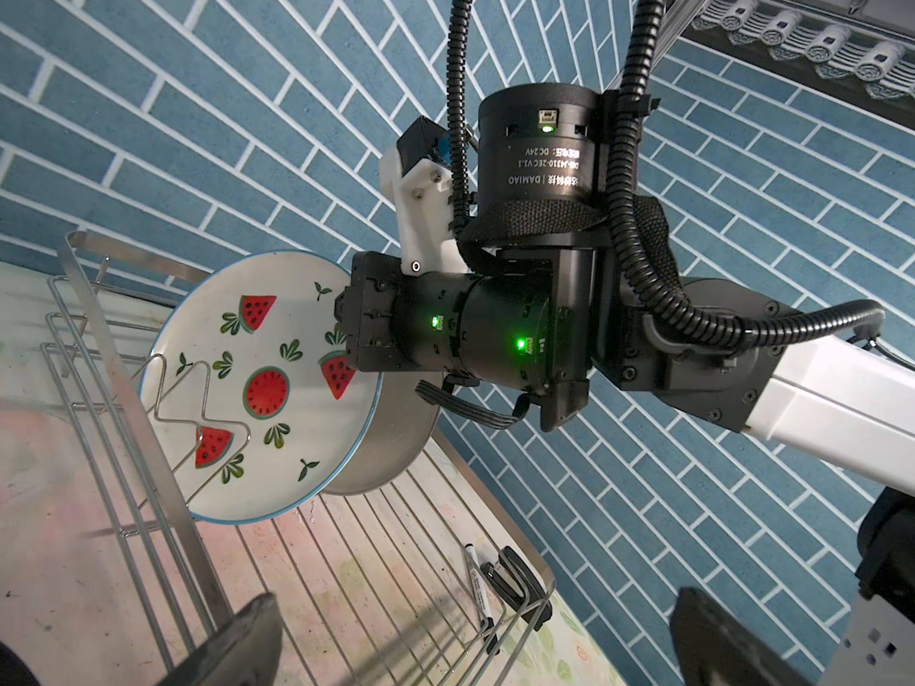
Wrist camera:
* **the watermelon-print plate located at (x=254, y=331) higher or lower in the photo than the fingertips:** higher
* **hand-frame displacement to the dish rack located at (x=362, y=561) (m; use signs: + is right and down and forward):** -0.111, 0.251, 0.225
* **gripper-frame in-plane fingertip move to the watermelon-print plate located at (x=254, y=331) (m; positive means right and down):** -0.182, 0.032
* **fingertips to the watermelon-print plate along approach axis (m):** 0.258
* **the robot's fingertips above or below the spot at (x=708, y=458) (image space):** below
